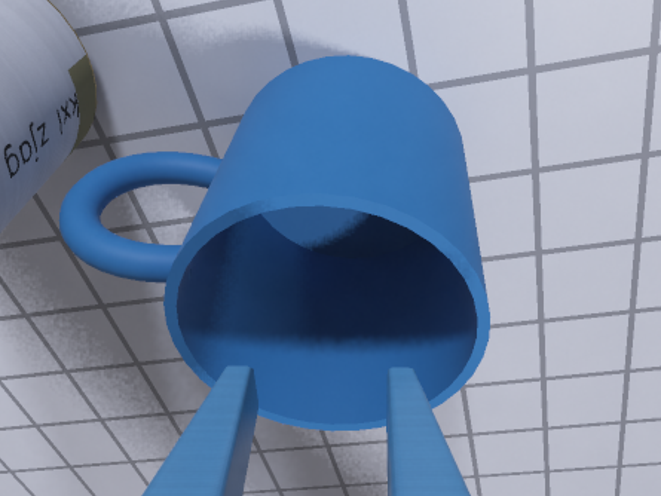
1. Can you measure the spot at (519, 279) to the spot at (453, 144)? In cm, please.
8.0 centimeters
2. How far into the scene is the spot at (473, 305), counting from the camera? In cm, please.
15.4 centimeters
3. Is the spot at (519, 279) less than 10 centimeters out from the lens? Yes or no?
no
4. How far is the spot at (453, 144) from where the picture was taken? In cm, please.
17.7 centimeters
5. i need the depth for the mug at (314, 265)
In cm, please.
22.4 centimeters
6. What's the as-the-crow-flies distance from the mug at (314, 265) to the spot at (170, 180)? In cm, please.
6.0 centimeters
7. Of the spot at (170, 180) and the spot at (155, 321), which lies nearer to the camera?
the spot at (170, 180)
